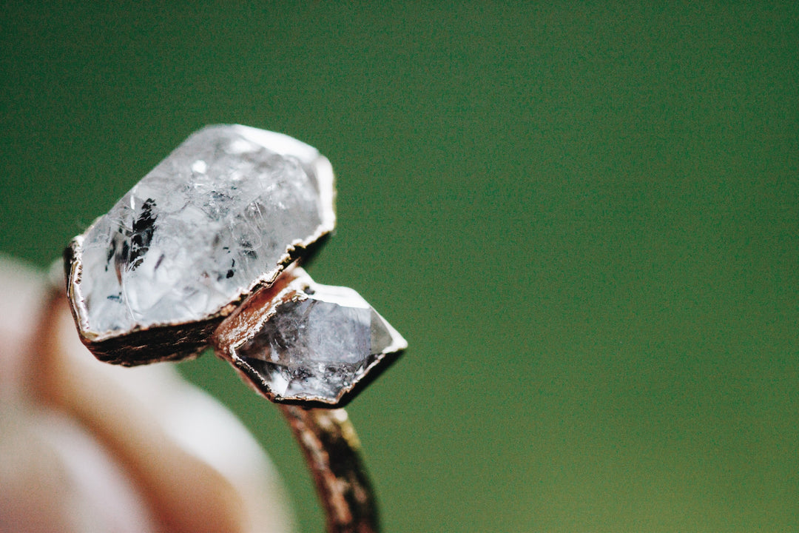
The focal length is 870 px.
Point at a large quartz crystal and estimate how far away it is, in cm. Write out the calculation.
Pixel: (197, 240)
Edges: (81, 334), (314, 149)
Size in pixels = √((314 − 81)² + (334 − 149)²) = 298 px
Actual size ≈ 1.2 cm
Distance = focal length × actual size ÷ size in pixels = 870 × 1.2 ÷ 298 = 3.5 cm
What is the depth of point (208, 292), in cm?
3.6
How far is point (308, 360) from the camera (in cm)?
3.7
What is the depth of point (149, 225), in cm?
3.6
